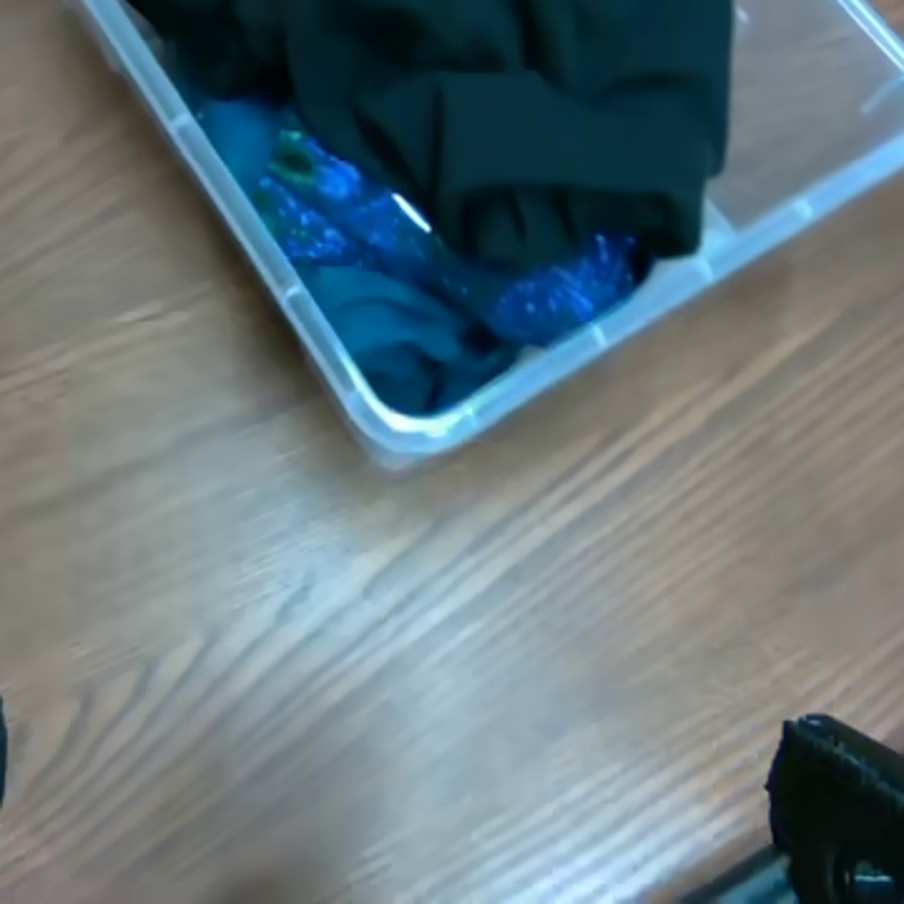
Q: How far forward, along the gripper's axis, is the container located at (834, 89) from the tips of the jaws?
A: About 12.5 in.
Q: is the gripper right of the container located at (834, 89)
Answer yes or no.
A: No.
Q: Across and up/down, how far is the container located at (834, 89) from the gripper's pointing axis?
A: 7.6 in right, 2.4 in up.
